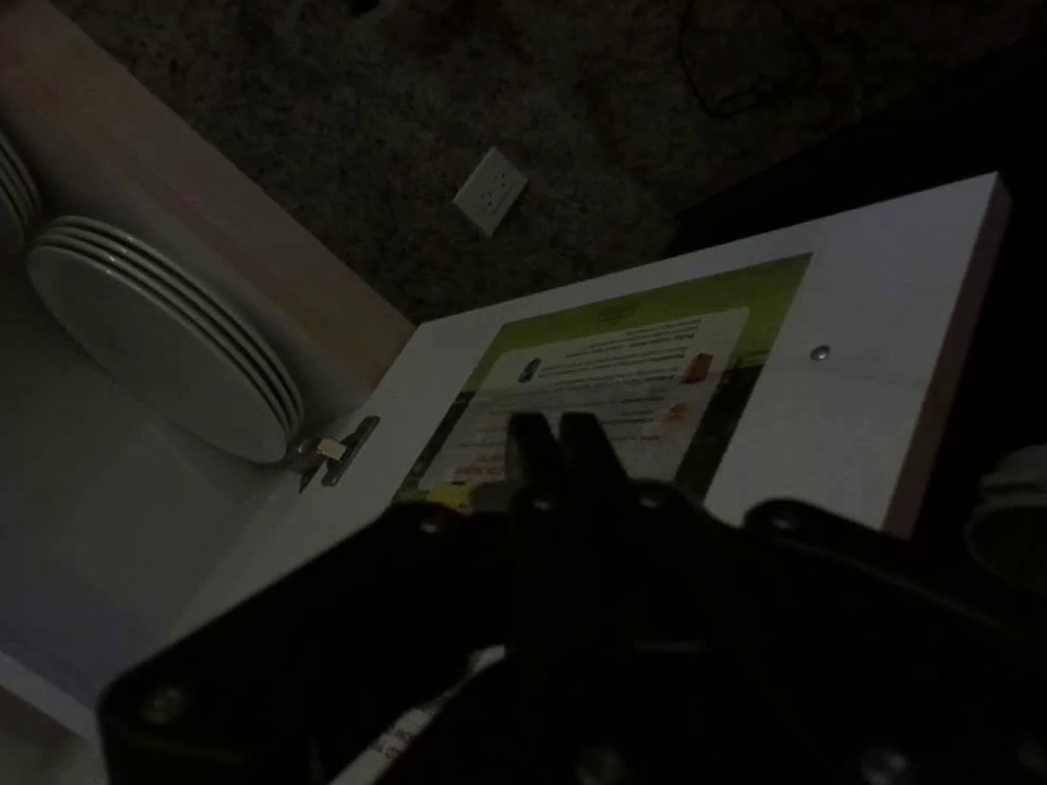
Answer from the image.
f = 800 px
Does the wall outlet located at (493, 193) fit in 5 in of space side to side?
Yes.
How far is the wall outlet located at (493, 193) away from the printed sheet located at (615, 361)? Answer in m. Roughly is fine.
Around 0.69 m.
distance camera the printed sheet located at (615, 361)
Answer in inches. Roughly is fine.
Around 16 in.
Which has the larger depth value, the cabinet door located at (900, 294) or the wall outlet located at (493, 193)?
The wall outlet.
